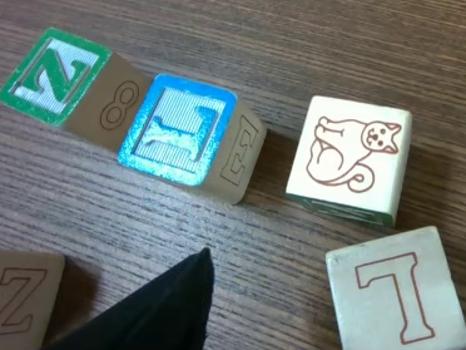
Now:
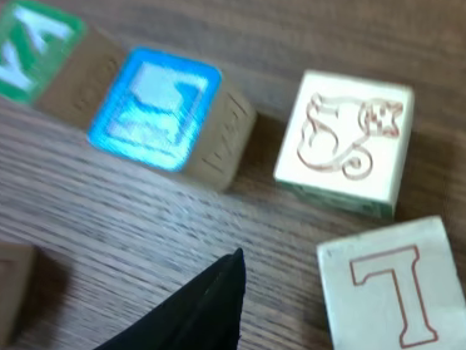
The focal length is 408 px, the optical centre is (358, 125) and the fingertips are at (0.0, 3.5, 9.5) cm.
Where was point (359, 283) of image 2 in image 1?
[364, 286]
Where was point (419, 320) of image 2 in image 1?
[417, 319]
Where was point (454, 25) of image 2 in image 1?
[449, 45]
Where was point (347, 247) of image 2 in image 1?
[353, 254]
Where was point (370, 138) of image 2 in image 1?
[371, 156]
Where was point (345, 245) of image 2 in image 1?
[350, 252]
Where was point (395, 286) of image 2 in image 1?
[396, 289]
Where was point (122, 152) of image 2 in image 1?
[146, 169]
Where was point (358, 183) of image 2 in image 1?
[362, 196]
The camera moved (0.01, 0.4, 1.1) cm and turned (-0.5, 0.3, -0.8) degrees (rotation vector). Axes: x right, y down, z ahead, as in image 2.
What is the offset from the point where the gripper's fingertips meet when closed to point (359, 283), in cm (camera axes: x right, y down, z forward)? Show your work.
Same point in image 1: (364, 286)
Lens distortion: small
Without the rotation = (364, 286) rotated by (0.5, -0.3, 0.8) degrees = (360, 282)
Shift in x = 360 − 359 = 1 px, too small to triangulate
Depth ≈ 8.9 cm
Right of the camera = (x − centre x) × depth / focal length = (359 − 358) × 8.9 / 408 = 0.0 cm
Down from the camera = (y − centre y) × depth / focal length = (283 − 125) × 8.9 / 408 = 3.4 cm
Offset = (right, down, depth) − fingertips = (0.0, 3.4, 8.9) − (0.0, 3.5, 9.5) = (0.0, -0.1, -0.6) cm
If I closed now, would that point be between the fingertips? yes
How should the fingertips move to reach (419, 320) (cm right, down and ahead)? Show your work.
Same point in image 1: (417, 319)
Lens distortion: small
Without the rotation = (417, 319) rotated by (0.5, -0.3, 0.8) degrees = (412, 315)
Shift in x = 412 − 419 = -7 px, too small to triangulate
Depth ≈ 8.6 cm
Right of the camera = (x − centre x) × depth / focal length = (419 − 358) × 8.6 / 408 = 1.3 cm
Down from the camera = (y − centre y) × depth / focal length = (320 − 125) × 8.6 / 408 = 4.1 cm
Offset = (right, down, depth) − fingertips = (1.3, 4.1, 8.6) − (0.0, 3.5, 9.5) = (1.3, 0.6, -0.9) cm
If I closed now, would that point be between the fingertips? yes
